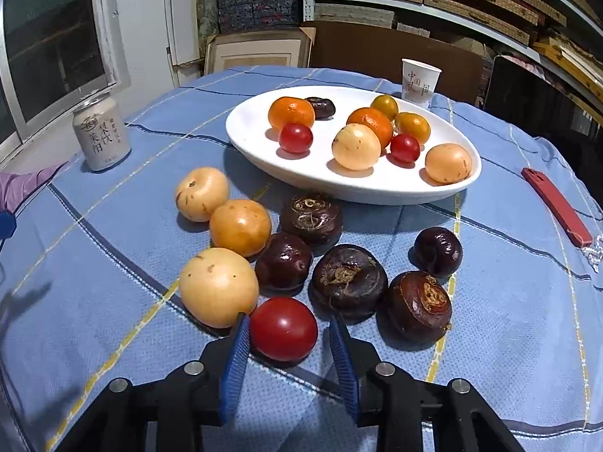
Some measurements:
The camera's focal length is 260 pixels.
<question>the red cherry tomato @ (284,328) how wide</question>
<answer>I'd put it at 1.3 inches.</answer>
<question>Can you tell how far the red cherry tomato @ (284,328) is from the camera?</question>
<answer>I'd say 4.3 inches.</answer>
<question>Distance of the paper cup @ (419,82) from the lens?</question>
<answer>About 13.0 inches.</answer>
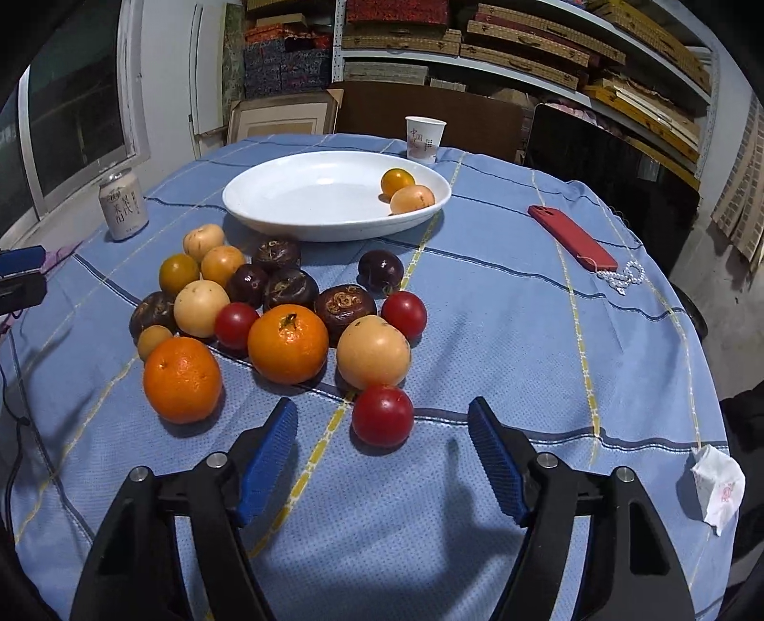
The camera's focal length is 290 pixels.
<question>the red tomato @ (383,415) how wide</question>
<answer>I'd put it at 1.1 inches.</answer>
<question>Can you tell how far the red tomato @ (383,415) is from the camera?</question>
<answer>I'd say 5.1 inches.</answer>
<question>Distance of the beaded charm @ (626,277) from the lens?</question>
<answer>About 10.9 inches.</answer>
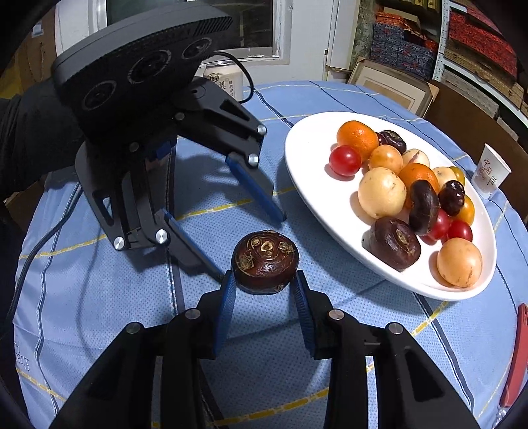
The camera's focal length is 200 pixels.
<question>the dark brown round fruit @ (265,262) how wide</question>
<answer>I'd put it at 1.6 inches.</answer>
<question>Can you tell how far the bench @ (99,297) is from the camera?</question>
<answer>I'd say 4.6 inches.</answer>
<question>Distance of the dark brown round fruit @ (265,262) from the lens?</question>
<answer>About 4.6 inches.</answer>
